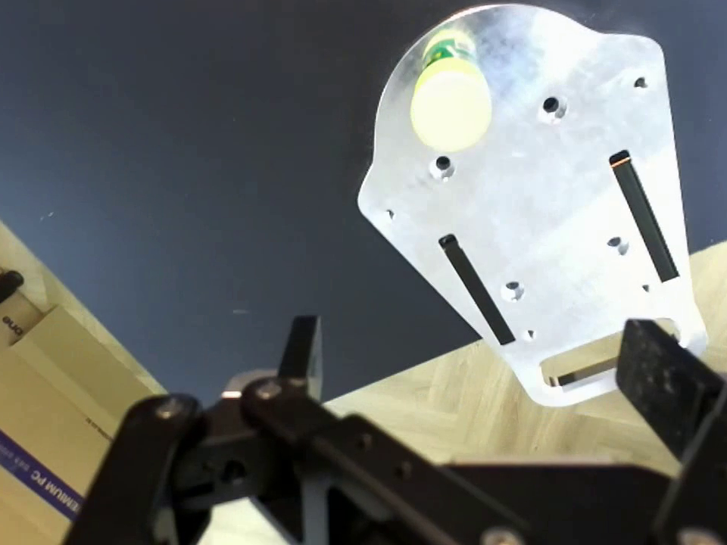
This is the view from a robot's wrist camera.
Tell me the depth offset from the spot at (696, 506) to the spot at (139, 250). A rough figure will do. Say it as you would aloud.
Three hundred forty-eight millimetres
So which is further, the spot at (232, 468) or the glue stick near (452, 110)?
The glue stick near (452, 110)
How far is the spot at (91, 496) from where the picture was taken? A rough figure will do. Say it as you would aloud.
Eighty-six millimetres
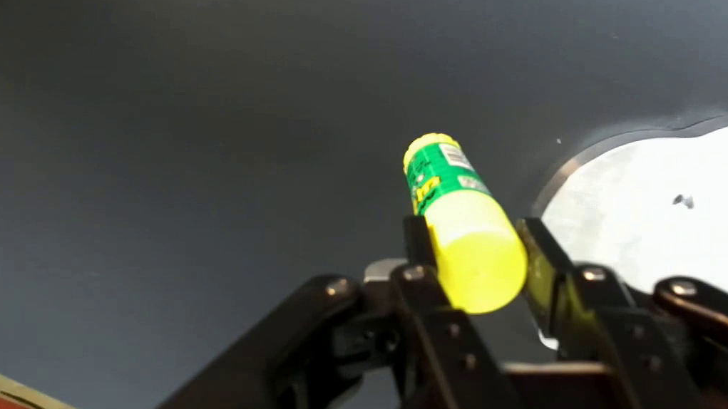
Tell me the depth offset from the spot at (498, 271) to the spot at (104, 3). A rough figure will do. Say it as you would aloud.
One hundred forty-eight millimetres
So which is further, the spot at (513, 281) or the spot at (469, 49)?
The spot at (469, 49)
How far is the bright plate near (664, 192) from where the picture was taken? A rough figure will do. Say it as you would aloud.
Three hundred twenty-four millimetres
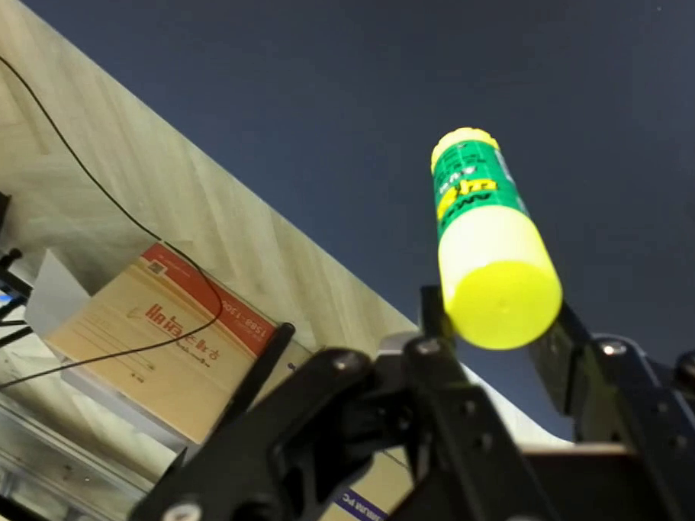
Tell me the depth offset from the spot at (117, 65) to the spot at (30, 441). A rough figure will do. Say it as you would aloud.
Two thousand two hundred six millimetres
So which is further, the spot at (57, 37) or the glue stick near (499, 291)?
The spot at (57, 37)
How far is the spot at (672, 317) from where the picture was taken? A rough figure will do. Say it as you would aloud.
Four hundred forty-three millimetres
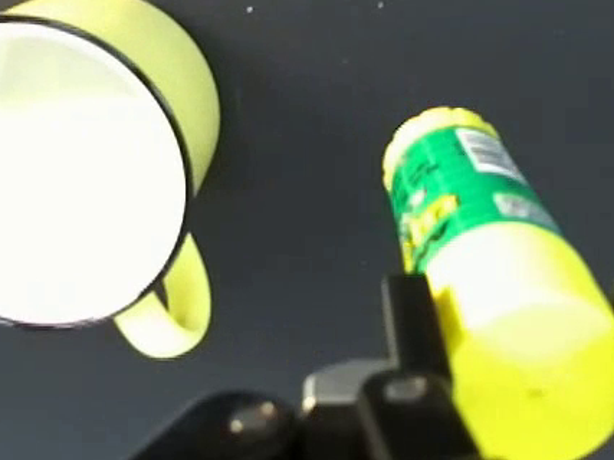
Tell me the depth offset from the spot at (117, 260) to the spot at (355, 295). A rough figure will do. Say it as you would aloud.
Ninety-five millimetres
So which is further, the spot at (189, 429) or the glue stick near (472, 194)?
The glue stick near (472, 194)
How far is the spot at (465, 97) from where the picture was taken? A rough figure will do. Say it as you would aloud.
Three hundred seventy-seven millimetres
